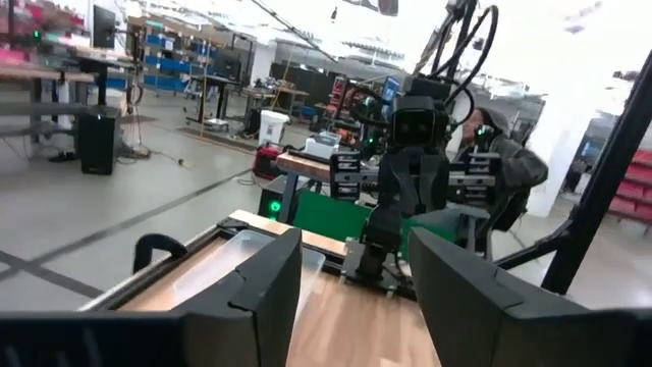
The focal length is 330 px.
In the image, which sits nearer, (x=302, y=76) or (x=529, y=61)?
(x=529, y=61)

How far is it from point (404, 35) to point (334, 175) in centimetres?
499.3

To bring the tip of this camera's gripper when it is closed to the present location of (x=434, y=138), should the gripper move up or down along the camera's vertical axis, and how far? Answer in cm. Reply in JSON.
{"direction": "up", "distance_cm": 7.2}

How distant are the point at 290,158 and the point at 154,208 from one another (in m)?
1.58

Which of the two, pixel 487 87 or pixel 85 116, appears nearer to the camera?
pixel 85 116

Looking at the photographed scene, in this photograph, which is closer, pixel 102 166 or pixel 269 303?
pixel 269 303

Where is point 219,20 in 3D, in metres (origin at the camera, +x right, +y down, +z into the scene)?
(-1.728, -2.629, 5.216)

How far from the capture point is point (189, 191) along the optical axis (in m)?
3.22

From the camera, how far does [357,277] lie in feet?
2.39

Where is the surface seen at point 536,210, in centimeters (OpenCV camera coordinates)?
(293.5, 34.3, 461.0)

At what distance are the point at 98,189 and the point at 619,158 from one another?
3375mm

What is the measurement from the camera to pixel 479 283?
0.07 m

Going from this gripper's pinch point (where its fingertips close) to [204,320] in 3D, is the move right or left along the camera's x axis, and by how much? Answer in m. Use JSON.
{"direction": "left", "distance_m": 0.025}

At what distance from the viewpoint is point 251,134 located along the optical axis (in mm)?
5456

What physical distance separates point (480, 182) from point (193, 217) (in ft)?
8.87

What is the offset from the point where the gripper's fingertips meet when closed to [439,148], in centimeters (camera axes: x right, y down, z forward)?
(11.5, -6.1, 26.0)

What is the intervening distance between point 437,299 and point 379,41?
5293 millimetres

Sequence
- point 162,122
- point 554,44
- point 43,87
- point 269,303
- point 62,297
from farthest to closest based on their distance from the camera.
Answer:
point 162,122, point 554,44, point 43,87, point 62,297, point 269,303

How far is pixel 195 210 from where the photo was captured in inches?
112.46

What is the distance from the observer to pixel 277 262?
0.08m

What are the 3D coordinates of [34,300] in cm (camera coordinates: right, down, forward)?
(-139.5, 54.1, 155.0)

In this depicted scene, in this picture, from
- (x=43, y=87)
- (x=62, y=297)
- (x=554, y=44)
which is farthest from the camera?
(x=554, y=44)

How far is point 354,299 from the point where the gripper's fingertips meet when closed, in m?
0.61

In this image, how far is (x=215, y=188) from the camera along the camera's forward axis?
135.84 inches

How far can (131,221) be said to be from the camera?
96.17 inches

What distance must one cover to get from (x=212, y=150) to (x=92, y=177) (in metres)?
1.88

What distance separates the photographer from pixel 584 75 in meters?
4.14
